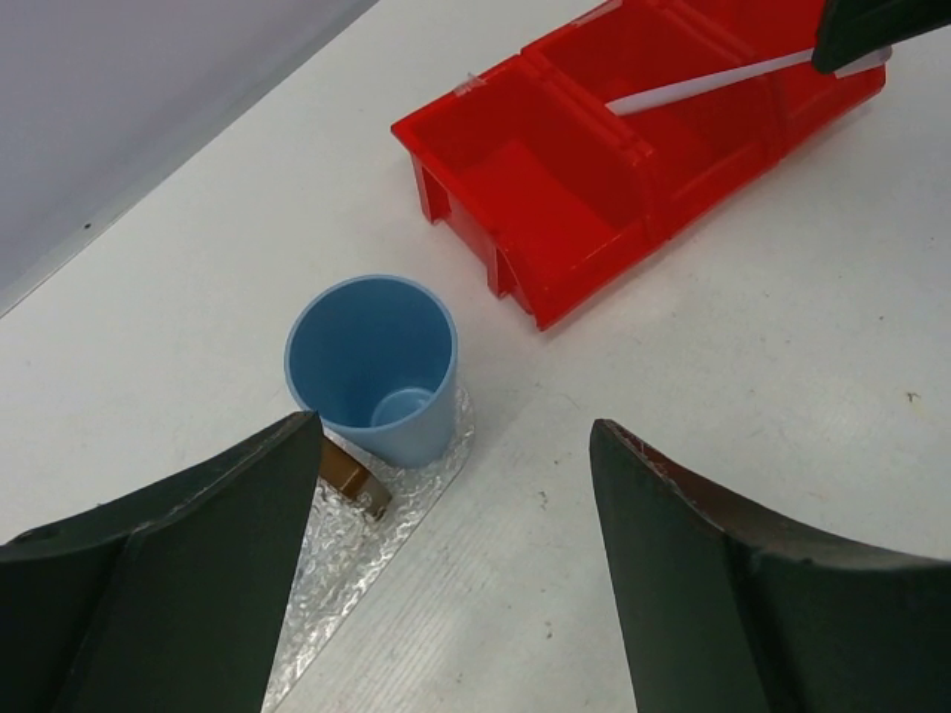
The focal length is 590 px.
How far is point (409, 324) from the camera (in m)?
0.338
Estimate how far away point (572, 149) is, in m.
0.444
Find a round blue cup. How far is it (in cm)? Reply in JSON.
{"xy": [375, 364], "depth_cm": 37.2}
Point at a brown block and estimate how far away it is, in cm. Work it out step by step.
Location: (349, 479)
Opposite edges: (339, 492), (361, 464)
Size in the image = √((361 - 339)² + (492 - 464)²) = 36 px
True size ≈ 1.9 cm
Depth = focal length × true size / size in the image = 590 × 1.9 / 36 = 31.1 cm
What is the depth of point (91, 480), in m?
0.411
